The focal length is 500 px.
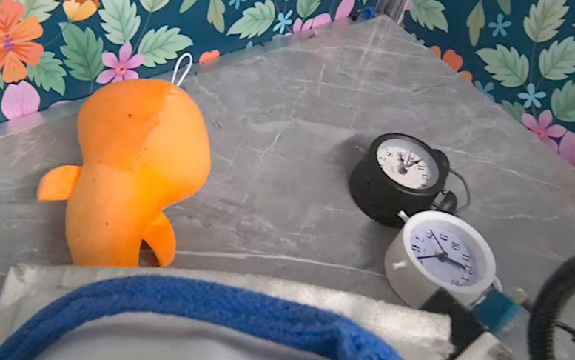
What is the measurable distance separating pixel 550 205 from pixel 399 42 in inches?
11.88

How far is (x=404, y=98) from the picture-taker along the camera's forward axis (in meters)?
0.682

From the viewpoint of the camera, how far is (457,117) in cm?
67.6

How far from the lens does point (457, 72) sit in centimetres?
74.9

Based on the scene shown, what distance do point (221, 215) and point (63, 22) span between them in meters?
0.244

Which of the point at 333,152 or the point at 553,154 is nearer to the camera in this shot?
the point at 333,152

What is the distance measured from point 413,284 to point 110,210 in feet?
0.898

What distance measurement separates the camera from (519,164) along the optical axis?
643 mm

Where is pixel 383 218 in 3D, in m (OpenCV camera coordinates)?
(0.093, 0.039, 0.521)

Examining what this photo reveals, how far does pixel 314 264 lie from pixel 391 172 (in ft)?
0.378

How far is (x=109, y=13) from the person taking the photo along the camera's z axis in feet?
1.685

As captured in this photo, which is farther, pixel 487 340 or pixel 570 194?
pixel 570 194

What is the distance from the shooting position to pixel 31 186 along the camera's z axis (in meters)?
0.453

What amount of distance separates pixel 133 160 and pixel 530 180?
470mm

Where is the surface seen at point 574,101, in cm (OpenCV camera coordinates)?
(35.1, -8.9, 68.5)

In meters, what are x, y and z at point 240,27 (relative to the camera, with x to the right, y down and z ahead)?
(-0.067, -0.183, 0.651)

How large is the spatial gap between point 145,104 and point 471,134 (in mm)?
427

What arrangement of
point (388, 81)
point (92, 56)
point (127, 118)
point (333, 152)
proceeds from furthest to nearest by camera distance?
1. point (388, 81)
2. point (333, 152)
3. point (92, 56)
4. point (127, 118)

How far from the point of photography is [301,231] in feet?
1.641

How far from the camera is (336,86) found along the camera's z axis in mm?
674

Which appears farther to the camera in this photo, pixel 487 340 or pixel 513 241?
pixel 513 241

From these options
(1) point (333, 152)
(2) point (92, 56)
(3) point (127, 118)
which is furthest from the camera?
(1) point (333, 152)

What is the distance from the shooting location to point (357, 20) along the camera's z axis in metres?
0.791
